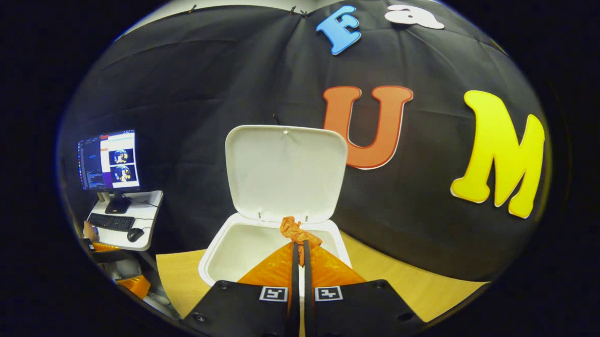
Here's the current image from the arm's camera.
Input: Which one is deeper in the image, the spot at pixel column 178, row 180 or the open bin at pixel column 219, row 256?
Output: Probably the spot at pixel column 178, row 180.
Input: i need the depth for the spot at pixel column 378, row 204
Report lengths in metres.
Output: Looks like 0.45 m.
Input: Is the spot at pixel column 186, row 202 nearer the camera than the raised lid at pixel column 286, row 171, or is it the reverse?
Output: It looks like the raised lid at pixel column 286, row 171 is nearer.
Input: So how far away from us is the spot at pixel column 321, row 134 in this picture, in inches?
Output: That's 10 in.
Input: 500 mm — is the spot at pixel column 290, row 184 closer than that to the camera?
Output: Yes.
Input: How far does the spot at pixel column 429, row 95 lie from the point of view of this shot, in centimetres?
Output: Depth: 28 cm.
